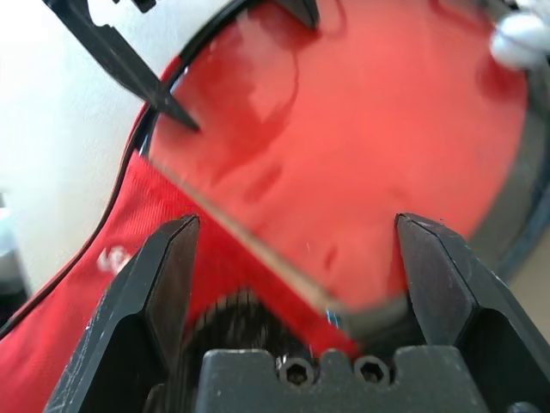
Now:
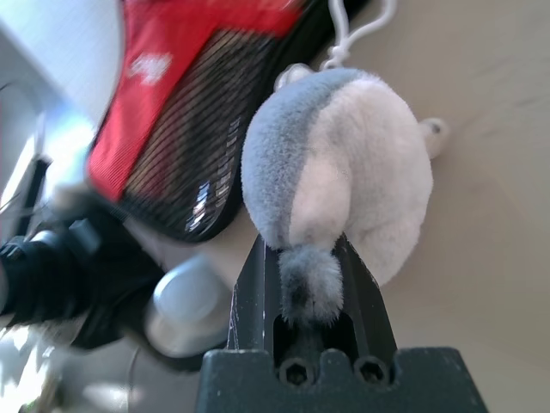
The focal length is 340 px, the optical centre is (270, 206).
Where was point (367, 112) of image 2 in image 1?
out of view
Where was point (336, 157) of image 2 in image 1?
out of view
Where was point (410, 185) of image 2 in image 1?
out of view
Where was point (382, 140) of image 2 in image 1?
out of view
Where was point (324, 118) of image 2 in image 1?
out of view
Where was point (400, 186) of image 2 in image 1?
out of view
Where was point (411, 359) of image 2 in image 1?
on the gripper
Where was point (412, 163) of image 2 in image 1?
out of view
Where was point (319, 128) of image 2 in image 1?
out of view
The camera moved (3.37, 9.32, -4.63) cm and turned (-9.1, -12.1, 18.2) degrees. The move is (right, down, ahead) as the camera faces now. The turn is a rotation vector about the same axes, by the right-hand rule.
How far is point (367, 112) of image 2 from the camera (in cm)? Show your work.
Match in image 1: out of view, so can't triangulate
Depth ≈ 10.0 cm
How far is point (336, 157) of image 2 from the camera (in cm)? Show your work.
Match in image 1: out of view, so can't triangulate
Depth ≈ 9.7 cm
